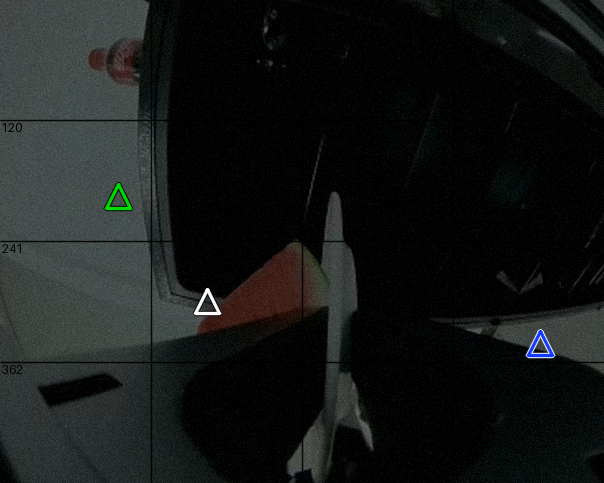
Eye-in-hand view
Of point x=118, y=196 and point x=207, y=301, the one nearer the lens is point x=207, y=301.
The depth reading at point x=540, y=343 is 679 mm.
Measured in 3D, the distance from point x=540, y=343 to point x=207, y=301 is 1098 mm.
